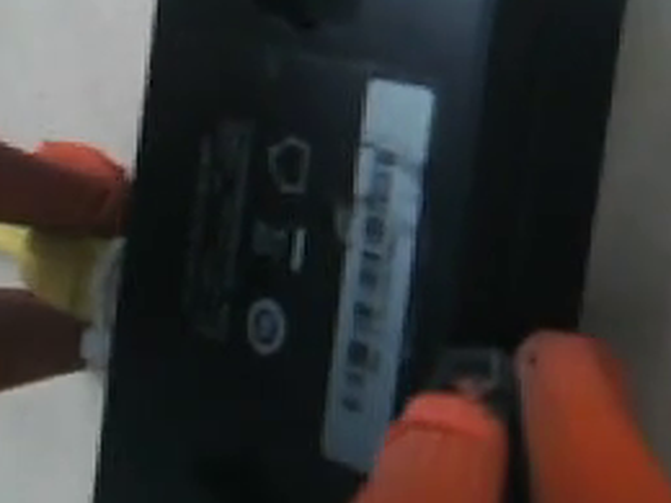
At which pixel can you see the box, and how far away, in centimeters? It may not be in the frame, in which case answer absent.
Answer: (347, 230), 13 centimetres
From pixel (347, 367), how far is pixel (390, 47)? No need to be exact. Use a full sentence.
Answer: The distance of pixel (347, 367) from pixel (390, 47) is about 3 centimetres.
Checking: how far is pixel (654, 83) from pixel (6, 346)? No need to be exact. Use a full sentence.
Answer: A string stretched from pixel (654, 83) to pixel (6, 346) would measure 9 centimetres.
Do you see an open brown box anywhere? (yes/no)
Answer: no
